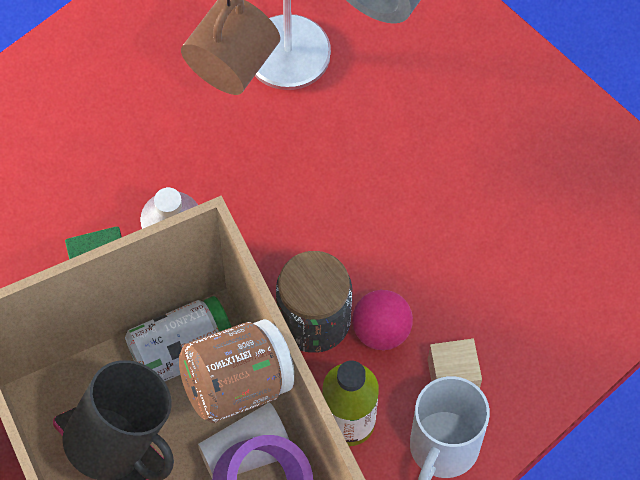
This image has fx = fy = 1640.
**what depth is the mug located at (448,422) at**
1.86 m

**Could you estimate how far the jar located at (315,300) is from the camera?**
1.80 m

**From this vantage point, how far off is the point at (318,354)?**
1.90 m

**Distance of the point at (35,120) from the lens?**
2.03 m

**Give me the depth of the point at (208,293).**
1.92 m

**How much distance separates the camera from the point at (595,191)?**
1.99 m

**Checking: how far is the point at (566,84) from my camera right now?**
2.05 m

